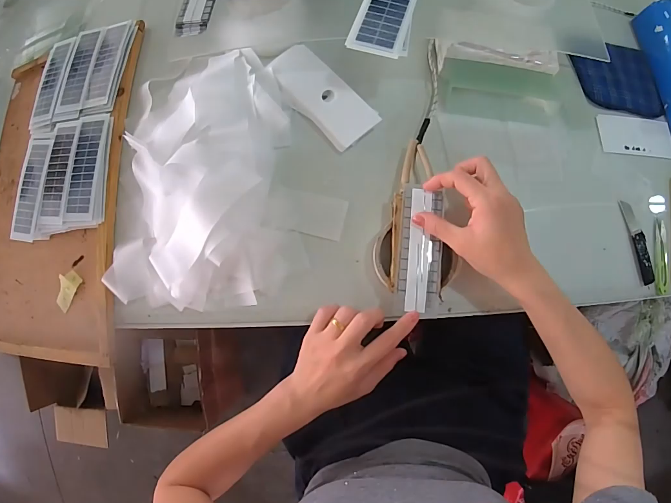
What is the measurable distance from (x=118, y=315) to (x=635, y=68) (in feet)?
2.726

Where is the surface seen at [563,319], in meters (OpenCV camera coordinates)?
(0.225, 0.065, 0.343)

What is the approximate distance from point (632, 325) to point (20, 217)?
4.167 ft

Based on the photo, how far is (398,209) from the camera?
16.04 inches

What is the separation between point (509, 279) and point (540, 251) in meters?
0.118

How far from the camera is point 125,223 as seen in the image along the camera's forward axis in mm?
464

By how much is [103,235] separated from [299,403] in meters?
0.315

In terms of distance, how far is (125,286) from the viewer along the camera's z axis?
42.5cm

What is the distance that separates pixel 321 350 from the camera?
380mm

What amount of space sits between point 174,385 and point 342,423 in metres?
0.768

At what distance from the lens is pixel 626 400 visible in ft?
1.051

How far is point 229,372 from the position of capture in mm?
1053

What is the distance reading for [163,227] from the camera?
41.7 centimetres

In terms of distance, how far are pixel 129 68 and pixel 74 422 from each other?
1097 millimetres

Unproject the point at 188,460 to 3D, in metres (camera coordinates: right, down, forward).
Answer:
(-0.160, 0.221, 0.364)

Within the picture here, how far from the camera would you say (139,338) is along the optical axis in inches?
39.73

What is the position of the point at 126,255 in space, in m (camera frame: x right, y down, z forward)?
(-0.249, 0.002, 0.429)

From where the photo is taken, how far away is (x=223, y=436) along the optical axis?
0.382 metres
